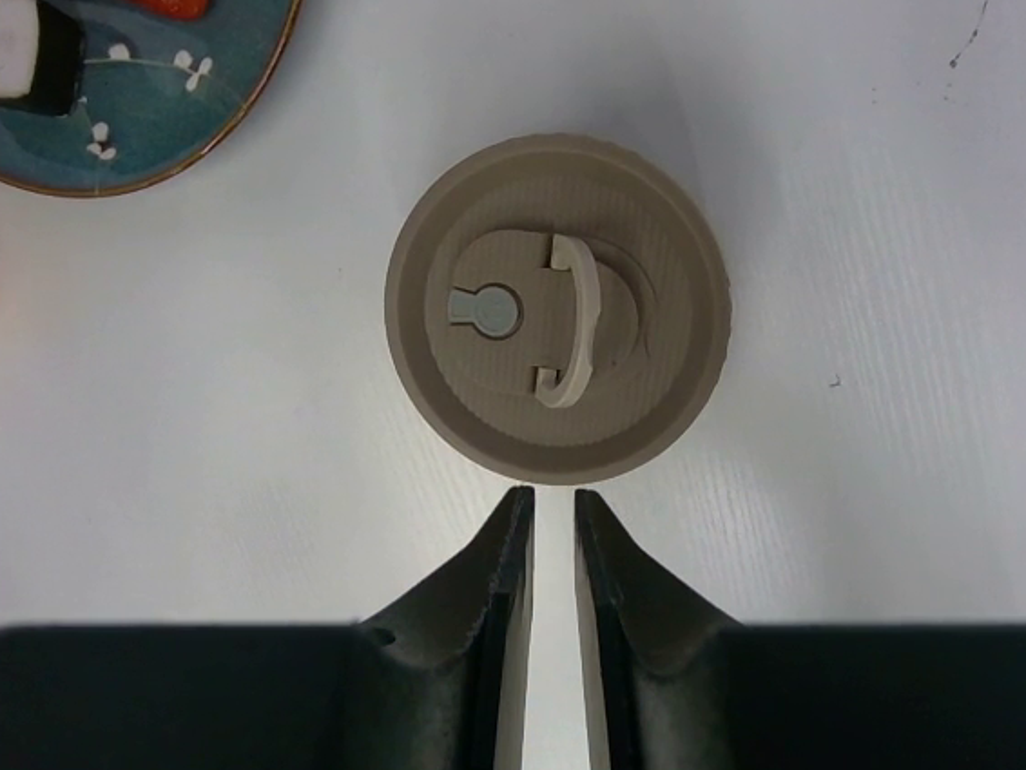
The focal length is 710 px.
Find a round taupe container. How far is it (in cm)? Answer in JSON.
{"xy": [559, 296], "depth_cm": 22.9}
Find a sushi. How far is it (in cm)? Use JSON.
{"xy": [28, 44], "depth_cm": 26.4}
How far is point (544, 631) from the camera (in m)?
0.336
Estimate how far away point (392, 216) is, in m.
0.295
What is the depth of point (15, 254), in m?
0.326
